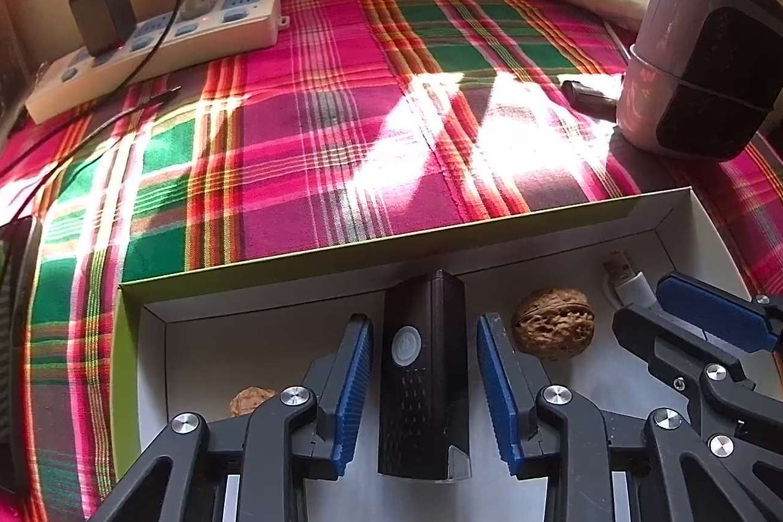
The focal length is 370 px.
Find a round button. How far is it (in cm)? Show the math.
Location: (405, 346)
Edges: (406, 325), (406, 366)
Size in the image = 366 - 325 = 41 px
Actual size ≈ 1.3 cm
Distance = focal length · actual size / size in the image = 370 · 1.3 / 41 = 11.7 cm
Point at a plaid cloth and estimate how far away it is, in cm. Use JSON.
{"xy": [405, 105], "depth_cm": 20.5}
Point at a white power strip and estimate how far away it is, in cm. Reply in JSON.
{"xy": [243, 20], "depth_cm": 21.5}
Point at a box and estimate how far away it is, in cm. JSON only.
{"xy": [197, 337], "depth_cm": 12.3}
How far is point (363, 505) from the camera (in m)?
0.10
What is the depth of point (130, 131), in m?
0.18
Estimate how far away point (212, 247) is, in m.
0.15
